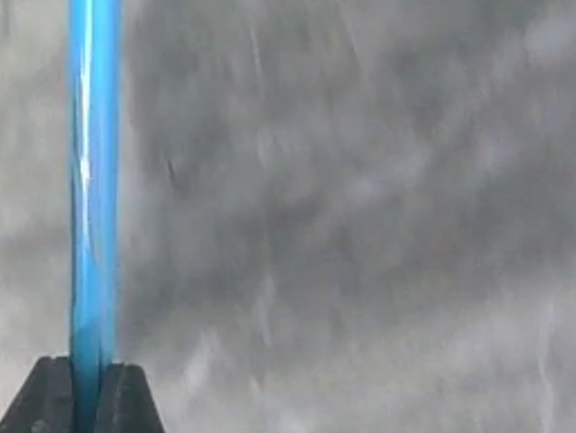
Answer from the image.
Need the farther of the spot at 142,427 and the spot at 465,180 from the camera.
Looking at the spot at 142,427 and the spot at 465,180, the one further back is the spot at 465,180.
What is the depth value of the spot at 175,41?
The picture puts the spot at 175,41 at a depth of 6 in.
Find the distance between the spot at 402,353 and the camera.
The spot at 402,353 is at a depth of 7 in.
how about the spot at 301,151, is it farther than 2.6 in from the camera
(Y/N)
Y
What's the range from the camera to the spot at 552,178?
The camera is separated from the spot at 552,178 by 6 in.
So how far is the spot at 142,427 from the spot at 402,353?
Taking depth into account, the spot at 142,427 and the spot at 402,353 are 3 in apart.
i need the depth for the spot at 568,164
The estimated depth of the spot at 568,164 from the camera is 6 in.
